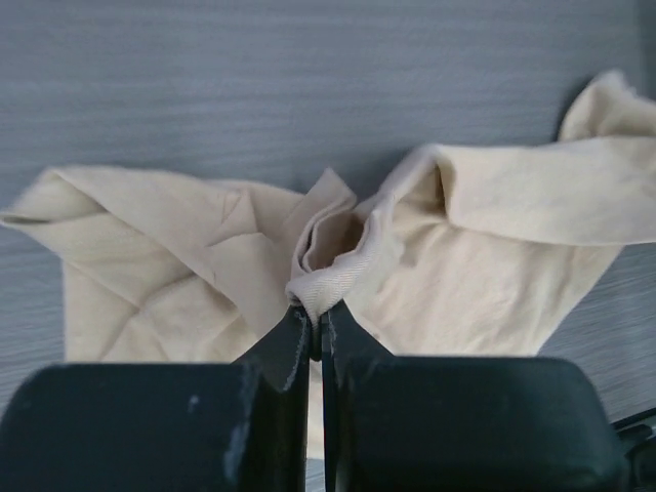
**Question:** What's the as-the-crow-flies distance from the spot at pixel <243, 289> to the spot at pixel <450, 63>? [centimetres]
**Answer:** 25.8 centimetres

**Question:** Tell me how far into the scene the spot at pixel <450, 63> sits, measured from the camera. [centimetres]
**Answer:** 34.2 centimetres

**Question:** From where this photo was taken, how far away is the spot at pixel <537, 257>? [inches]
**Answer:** 13.7 inches

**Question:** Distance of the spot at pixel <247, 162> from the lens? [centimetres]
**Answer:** 28.3 centimetres

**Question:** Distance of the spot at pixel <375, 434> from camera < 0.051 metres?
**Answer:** yes

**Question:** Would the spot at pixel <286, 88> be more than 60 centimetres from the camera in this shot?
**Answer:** no

